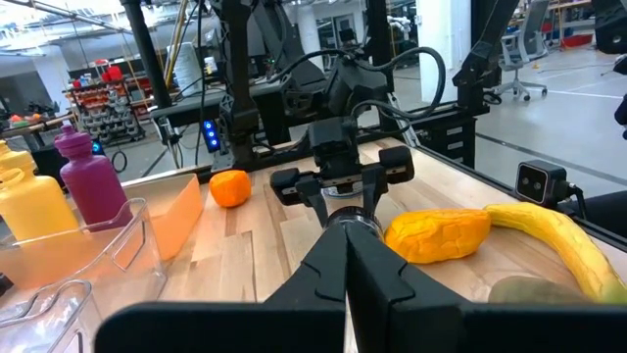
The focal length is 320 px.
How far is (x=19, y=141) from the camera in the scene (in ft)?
11.765

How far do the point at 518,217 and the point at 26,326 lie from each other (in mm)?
462

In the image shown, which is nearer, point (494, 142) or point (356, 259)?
point (356, 259)

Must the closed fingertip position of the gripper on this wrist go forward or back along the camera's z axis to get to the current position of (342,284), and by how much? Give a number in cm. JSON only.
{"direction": "back", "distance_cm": 4.5}

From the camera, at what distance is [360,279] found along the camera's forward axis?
0.080m

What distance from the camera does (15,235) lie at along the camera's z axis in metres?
0.450

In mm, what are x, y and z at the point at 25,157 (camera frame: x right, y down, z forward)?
(-416, -31, 450)

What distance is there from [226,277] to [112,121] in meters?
5.238

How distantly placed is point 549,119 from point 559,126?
23.7cm

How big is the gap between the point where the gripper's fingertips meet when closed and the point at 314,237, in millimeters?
333

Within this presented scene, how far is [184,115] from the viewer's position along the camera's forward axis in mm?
1043

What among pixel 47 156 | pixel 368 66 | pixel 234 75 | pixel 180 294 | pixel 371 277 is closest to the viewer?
pixel 371 277

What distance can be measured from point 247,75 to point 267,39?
15.6 cm

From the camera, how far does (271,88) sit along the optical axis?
1.063 m

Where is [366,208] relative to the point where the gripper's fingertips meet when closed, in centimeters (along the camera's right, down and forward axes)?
(5.2, 1.6, 28.1)

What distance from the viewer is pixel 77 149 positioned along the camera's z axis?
40.8 cm

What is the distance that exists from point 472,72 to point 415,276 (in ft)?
2.881

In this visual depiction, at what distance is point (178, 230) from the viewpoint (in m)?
0.470

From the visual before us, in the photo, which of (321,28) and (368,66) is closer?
(368,66)

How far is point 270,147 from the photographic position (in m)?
0.802

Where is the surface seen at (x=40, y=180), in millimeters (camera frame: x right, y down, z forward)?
(-397, 2, 452)

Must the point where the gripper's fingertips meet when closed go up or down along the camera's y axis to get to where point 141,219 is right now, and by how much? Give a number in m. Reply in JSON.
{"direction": "down", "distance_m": 0.026}

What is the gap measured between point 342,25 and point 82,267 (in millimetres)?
4326

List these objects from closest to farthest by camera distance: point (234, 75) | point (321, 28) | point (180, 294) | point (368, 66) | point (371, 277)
point (371, 277) → point (180, 294) → point (368, 66) → point (234, 75) → point (321, 28)

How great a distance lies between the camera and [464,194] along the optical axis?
18.40 inches

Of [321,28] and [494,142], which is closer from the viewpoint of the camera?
[494,142]

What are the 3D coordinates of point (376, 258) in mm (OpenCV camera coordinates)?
(15, 19, 78)
